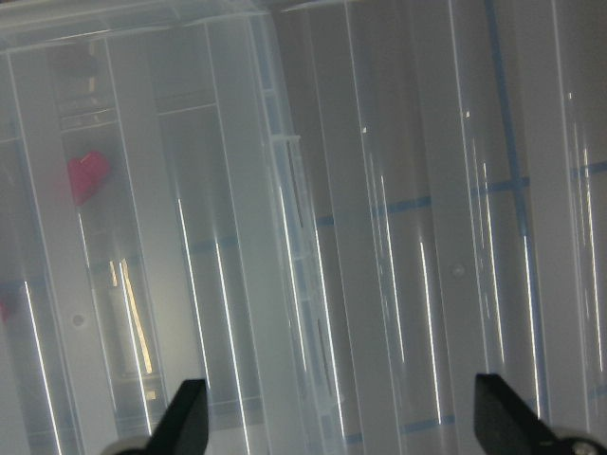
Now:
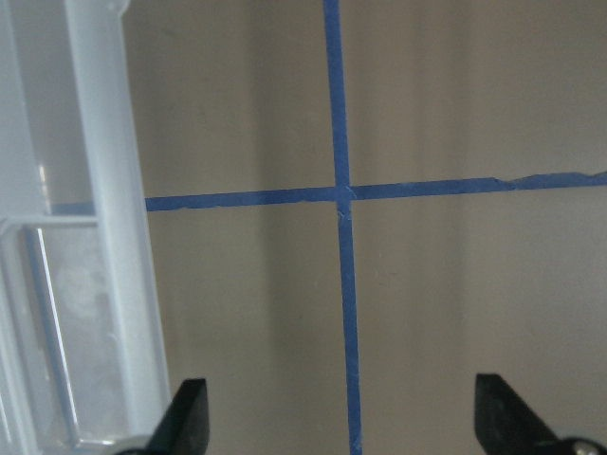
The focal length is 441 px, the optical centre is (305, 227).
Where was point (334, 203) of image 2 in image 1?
[510, 191]
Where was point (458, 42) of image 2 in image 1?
[577, 80]
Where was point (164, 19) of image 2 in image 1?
[390, 84]
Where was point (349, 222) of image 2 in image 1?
[522, 203]
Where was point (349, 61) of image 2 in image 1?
[512, 98]
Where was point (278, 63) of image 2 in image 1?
[466, 104]
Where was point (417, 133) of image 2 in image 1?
[560, 138]
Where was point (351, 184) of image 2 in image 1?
[521, 175]
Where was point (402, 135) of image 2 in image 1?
[550, 141]
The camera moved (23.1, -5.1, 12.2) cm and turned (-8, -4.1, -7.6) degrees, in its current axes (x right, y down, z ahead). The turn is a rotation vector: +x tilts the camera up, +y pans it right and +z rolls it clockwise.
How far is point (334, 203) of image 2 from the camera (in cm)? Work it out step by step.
Same point in image 1: (510, 191)
Lens distortion: small
With the camera's turn undone = (510, 191) rotated by (8, 4.1, 7.6) degrees = (561, 157)
Parallax in x = 561 - 334 = 227 px
Pixels from centre = 561 - 305 = 256 px
Depth = (focal length * move right - pixels from centre * move ahead) / parallax = (441 * 23.1 - 256 * 12.2) / 227 = (10187.1 - 3123.2) / 227 = 7063.9 / 227 = 31.1 cm
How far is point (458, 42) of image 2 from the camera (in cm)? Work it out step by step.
Same point in image 1: (577, 80)
Lens distortion: small
With the camera's turn undone = (577, 80) rotated by (8, 4.1, 7.6) degrees = (663, 43)
Parallax in x = 663 - 458 = 205 px
Pixels from centre = 663 - 305 = 358 px
Depth = (focal length * move right - pixels from centre * move ahead) / parallax = (441 * 23.1 - 358 * 12.2) / 205 = (10187.1 - 4367.6) / 205 = 5819.5 / 205 = 28.4 cm
